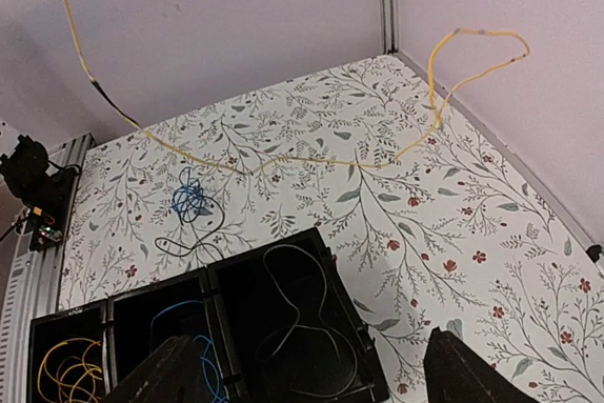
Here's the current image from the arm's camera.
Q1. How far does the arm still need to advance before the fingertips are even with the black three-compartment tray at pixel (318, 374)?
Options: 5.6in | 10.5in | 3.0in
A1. 5.6in

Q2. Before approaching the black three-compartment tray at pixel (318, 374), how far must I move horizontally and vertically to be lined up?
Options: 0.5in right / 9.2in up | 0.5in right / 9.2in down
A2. 0.5in right / 9.2in down

